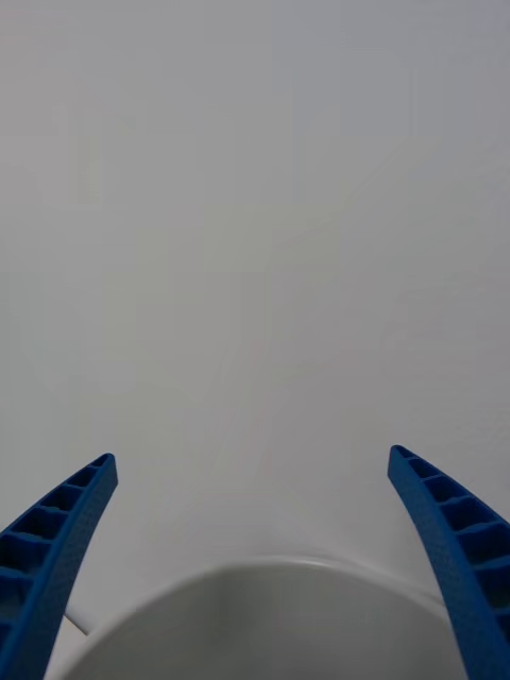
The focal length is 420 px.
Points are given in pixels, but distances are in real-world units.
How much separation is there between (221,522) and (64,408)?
168 mm

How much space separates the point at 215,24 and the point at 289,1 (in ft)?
0.14

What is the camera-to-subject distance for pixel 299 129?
0.640 ft

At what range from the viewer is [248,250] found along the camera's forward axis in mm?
222

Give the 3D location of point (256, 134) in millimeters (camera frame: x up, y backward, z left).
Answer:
(103, -207, -2)

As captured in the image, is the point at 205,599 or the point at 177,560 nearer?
the point at 205,599

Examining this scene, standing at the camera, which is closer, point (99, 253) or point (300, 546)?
point (300, 546)

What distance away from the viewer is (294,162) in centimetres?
19.9

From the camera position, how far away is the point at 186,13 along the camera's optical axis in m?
0.21

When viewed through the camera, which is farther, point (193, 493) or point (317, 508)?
point (193, 493)

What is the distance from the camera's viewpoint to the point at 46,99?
11.15 inches

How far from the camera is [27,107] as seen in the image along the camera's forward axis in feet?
0.97

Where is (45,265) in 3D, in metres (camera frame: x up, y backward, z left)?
(0.057, -0.313, 0.157)

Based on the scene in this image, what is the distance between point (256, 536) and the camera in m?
0.25

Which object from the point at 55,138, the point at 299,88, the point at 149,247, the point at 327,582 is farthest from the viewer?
the point at 55,138

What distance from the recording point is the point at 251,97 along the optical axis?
0.671 feet

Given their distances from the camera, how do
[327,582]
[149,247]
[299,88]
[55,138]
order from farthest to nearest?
[55,138] → [149,247] → [327,582] → [299,88]

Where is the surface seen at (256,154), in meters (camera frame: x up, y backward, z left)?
(0.094, -0.209, -0.002)

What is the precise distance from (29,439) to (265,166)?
1.109 feet

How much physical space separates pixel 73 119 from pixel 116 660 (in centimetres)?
31.1

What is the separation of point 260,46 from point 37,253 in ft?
0.72

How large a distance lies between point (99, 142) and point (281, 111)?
13.2 centimetres

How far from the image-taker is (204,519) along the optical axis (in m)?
0.27
